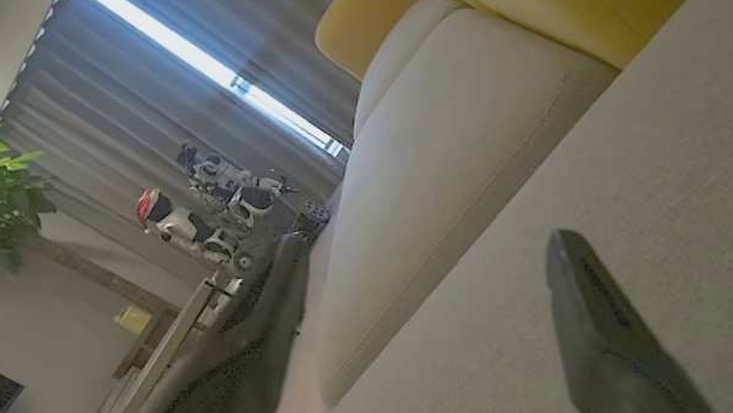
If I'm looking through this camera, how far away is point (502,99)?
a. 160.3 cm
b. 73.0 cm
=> b. 73.0 cm
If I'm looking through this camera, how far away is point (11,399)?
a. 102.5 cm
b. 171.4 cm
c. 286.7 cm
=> c. 286.7 cm
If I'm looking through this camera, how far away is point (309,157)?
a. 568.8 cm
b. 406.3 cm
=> b. 406.3 cm
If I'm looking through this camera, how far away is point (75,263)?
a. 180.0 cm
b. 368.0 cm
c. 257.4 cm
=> b. 368.0 cm
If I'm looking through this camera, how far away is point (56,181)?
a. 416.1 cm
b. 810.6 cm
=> a. 416.1 cm
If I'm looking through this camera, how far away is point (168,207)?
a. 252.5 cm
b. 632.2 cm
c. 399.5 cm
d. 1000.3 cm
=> c. 399.5 cm
